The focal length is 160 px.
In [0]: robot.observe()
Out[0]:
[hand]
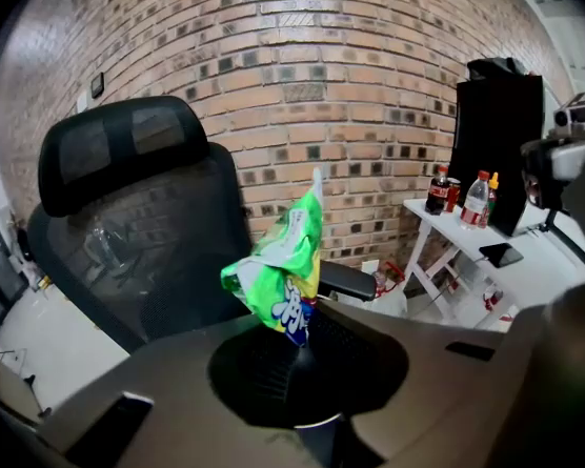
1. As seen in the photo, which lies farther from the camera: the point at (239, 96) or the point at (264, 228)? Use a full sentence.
Between the point at (264, 228) and the point at (239, 96), the one that lies farther from the camera is the point at (264, 228).
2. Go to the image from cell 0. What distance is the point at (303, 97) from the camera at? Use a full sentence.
The point at (303, 97) appears at a camera distance of 37.6 centimeters.
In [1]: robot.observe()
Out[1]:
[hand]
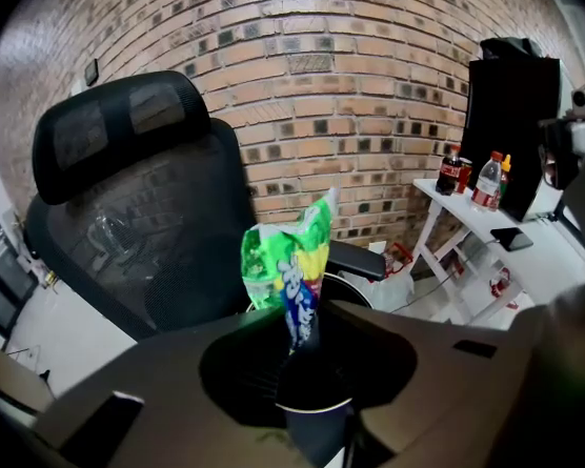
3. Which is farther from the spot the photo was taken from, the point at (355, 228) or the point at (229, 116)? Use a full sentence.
Measured from the camera, the farther of the point at (355, 228) and the point at (229, 116) is the point at (355, 228).
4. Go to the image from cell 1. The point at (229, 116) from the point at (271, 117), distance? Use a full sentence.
The distance separating the point at (229, 116) and the point at (271, 117) is roughly 13.0 centimeters.
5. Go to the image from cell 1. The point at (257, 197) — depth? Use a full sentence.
Seen from the camera, the point at (257, 197) lies at a depth of 57.1 centimeters.
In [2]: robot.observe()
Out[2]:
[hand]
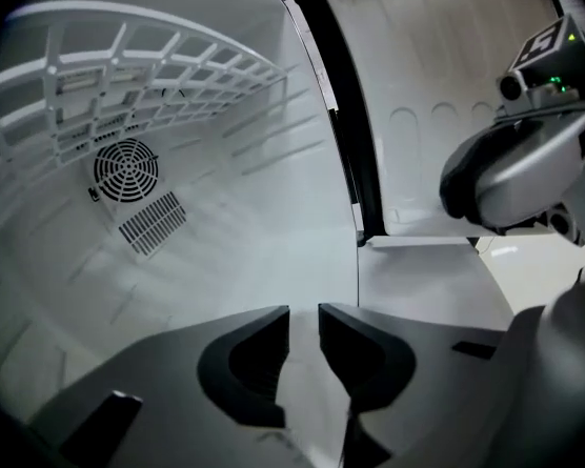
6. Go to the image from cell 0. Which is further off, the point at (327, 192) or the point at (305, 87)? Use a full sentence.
Of the two, the point at (327, 192) and the point at (305, 87), the farther is the point at (327, 192).
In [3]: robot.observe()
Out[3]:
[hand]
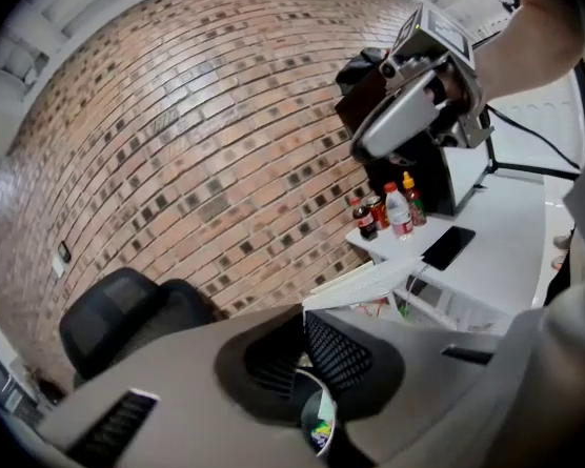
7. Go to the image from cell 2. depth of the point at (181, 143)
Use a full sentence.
From where the picture was taken, the point at (181, 143) is about 20.3 centimeters away.
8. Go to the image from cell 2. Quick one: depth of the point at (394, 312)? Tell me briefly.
The point at (394, 312) is at a depth of 20.6 centimeters.
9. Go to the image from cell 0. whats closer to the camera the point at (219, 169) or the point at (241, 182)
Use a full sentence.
Looking at the point at (219, 169) and the point at (241, 182), the camera sits closer to the point at (219, 169).
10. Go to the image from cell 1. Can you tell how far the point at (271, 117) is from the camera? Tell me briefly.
The depth of the point at (271, 117) is 39.8 centimeters.
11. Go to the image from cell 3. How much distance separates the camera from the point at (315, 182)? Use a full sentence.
Relative to the camera, the point at (315, 182) sits at a depth of 55.9 centimeters.
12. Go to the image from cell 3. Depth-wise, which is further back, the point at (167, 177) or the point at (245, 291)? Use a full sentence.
Depth comparison of the point at (167, 177) and the point at (245, 291): the farther is the point at (245, 291).
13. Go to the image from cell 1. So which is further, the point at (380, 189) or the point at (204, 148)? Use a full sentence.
Between the point at (380, 189) and the point at (204, 148), the greater distance from the camera belongs to the point at (380, 189).
